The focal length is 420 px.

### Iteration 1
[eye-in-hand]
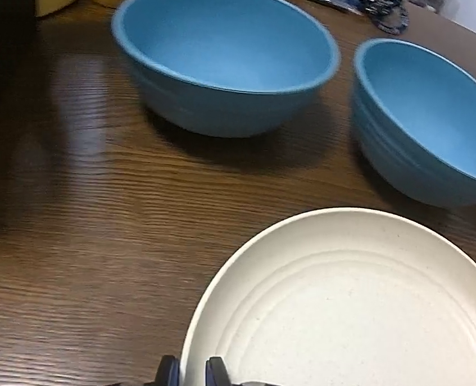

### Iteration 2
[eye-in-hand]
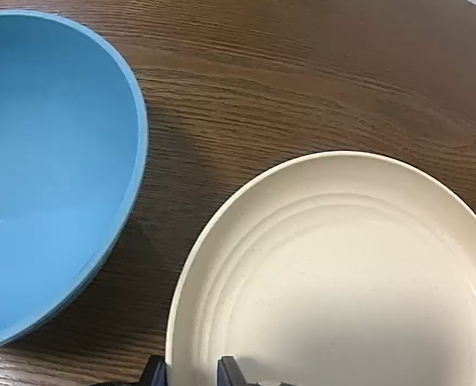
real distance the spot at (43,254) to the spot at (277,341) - 5 inches
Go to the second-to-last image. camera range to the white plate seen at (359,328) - 7 inches
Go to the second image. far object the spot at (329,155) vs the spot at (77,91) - the spot at (329,155)
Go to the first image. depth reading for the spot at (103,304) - 8 inches
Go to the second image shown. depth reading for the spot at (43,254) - 7 inches
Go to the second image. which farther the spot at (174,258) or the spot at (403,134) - the spot at (403,134)
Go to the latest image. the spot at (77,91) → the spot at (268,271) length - 5 inches
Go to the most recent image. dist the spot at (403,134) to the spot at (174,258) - 7 inches
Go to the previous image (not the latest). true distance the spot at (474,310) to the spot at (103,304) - 8 inches
